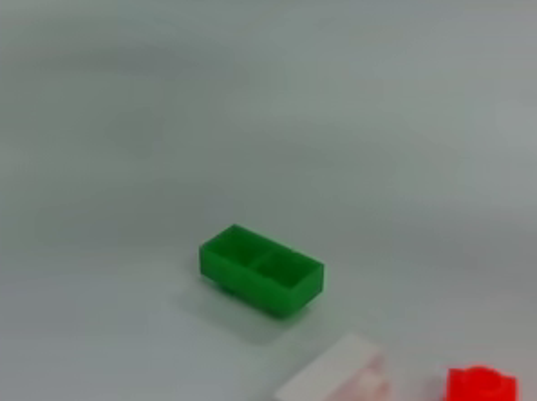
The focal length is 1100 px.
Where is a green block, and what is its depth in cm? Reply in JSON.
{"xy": [252, 266], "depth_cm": 29.8}
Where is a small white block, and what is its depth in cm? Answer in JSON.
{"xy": [337, 396], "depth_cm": 25.2}
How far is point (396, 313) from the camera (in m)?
0.30
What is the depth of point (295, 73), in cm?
42.1
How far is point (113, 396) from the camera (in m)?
0.27
